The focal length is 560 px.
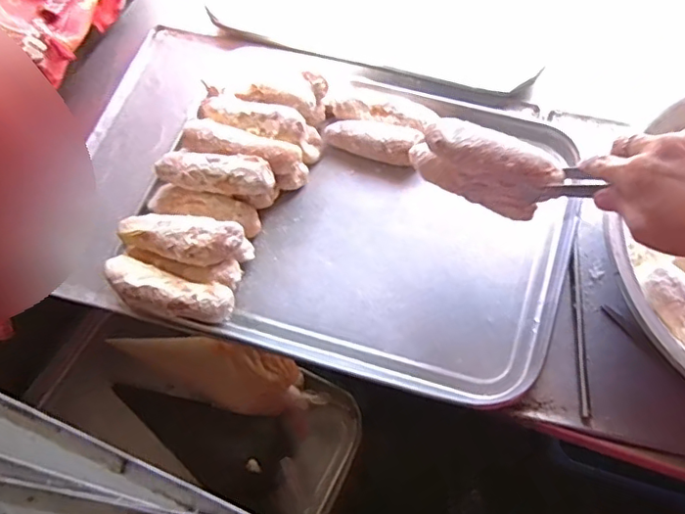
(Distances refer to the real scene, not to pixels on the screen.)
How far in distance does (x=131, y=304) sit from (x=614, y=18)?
69.20 inches

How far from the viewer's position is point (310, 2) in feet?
6.642

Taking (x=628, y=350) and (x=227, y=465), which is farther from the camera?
(x=227, y=465)

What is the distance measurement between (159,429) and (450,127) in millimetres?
524

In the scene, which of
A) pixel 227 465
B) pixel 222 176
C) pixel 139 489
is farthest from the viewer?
pixel 227 465

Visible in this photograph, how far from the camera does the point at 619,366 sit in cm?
46.0

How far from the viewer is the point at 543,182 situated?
39.0cm

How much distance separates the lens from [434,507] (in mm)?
1082

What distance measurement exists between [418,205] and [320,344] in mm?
165

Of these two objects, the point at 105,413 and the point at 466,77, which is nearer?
the point at 105,413

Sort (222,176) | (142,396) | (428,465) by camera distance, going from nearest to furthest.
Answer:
1. (222,176)
2. (142,396)
3. (428,465)

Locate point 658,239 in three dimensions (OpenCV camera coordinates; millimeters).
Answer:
(190, -11, 309)

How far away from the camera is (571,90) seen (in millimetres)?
1472

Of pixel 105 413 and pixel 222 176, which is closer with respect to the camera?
pixel 222 176

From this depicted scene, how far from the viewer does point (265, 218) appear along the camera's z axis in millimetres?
571

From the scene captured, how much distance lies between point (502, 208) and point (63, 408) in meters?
0.582

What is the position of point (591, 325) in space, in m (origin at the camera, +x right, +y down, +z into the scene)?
(0.228, 0.063, 0.478)

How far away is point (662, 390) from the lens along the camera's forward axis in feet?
1.458

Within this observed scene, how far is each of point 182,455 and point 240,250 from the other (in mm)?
302

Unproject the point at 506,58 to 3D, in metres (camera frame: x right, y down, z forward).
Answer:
(0.596, -0.712, 1.948)

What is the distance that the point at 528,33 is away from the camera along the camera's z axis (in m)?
1.956

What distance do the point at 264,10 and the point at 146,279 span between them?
185.6 cm

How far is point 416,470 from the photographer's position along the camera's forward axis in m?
1.099
